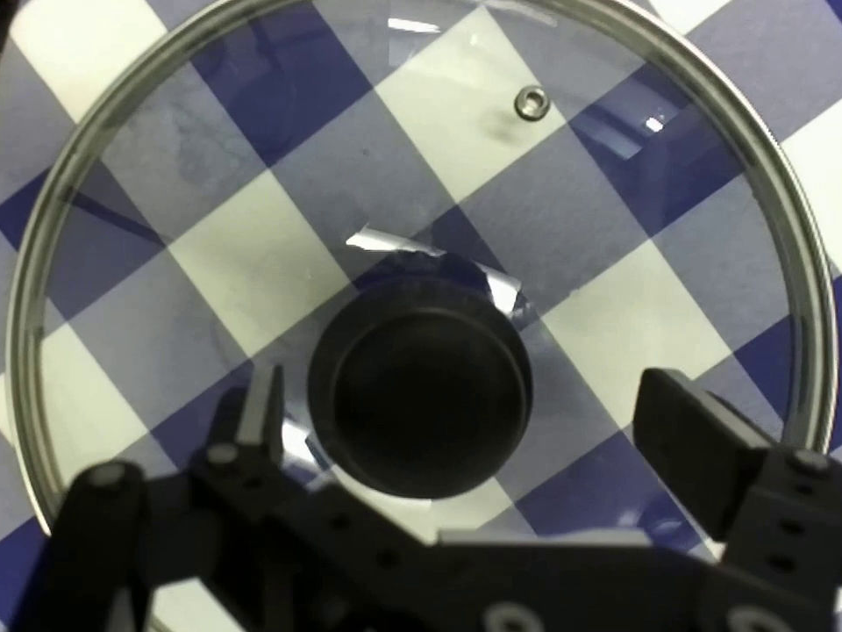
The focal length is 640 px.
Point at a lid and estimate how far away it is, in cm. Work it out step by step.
Location: (345, 150)
Edges: (20, 251), (829, 281)
Size in the image = √((829 − 20)² + (281 − 251)²) = 810 px
Actual size ≈ 24.3 cm
Depth = focal length × actual size / size in the image = 640 × 24.3 / 810 = 19.2 cm
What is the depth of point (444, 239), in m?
0.199
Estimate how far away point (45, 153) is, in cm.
20.3
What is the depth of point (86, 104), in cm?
20.1
